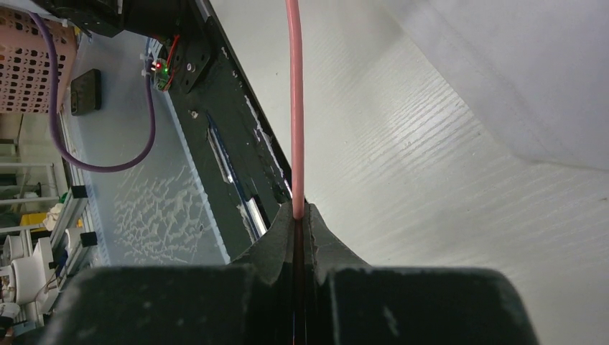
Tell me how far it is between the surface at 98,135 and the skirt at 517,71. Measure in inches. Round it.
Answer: roughly 26 inches
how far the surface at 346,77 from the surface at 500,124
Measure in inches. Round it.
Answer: roughly 4 inches
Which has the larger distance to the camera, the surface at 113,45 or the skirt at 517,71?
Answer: the surface at 113,45
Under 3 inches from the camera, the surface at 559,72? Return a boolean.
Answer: false
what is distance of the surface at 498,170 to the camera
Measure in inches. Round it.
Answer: roughly 7 inches
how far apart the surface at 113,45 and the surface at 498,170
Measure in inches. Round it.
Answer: roughly 24 inches
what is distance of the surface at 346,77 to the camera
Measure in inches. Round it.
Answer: roughly 9 inches
